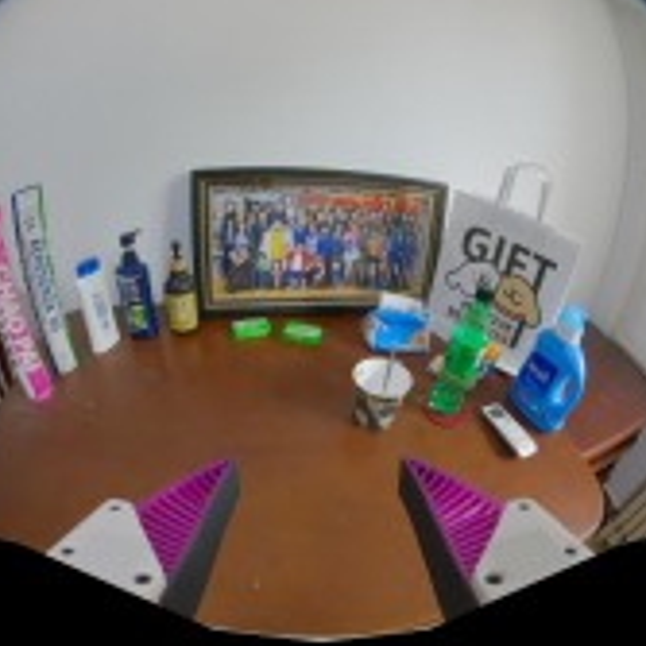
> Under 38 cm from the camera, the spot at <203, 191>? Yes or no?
no
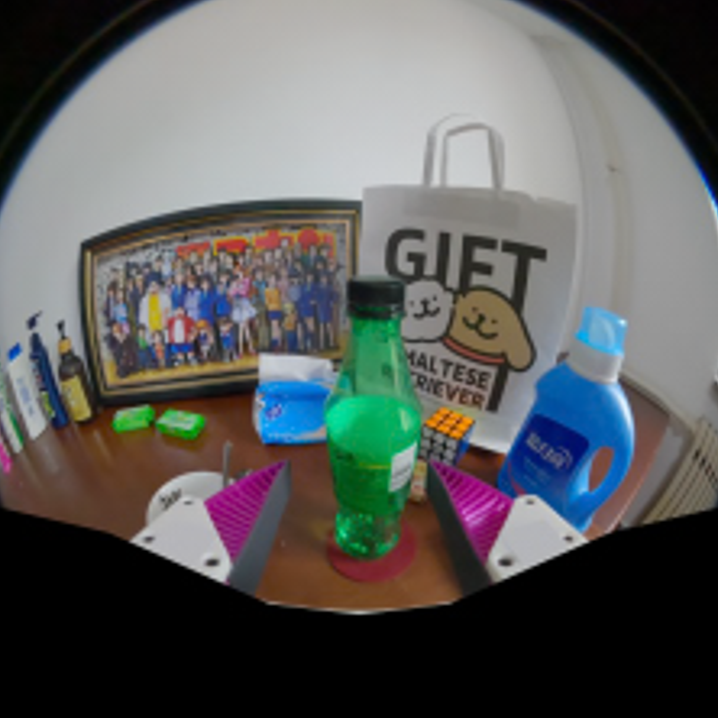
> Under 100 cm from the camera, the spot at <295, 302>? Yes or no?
yes
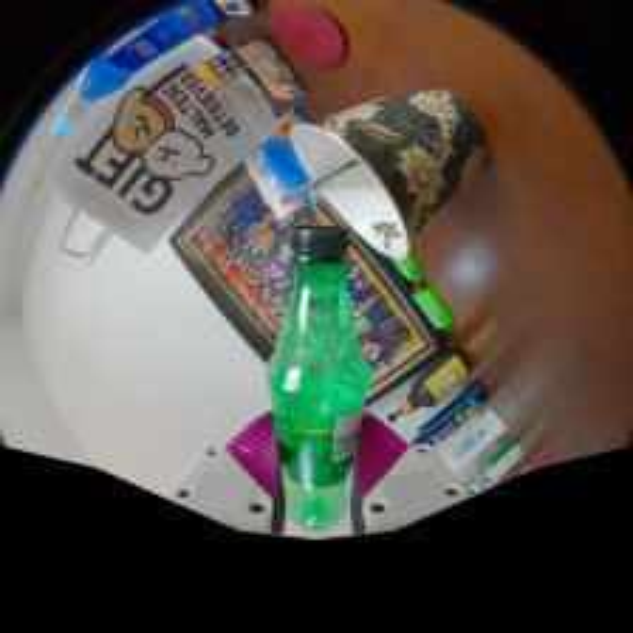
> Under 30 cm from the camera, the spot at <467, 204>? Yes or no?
yes
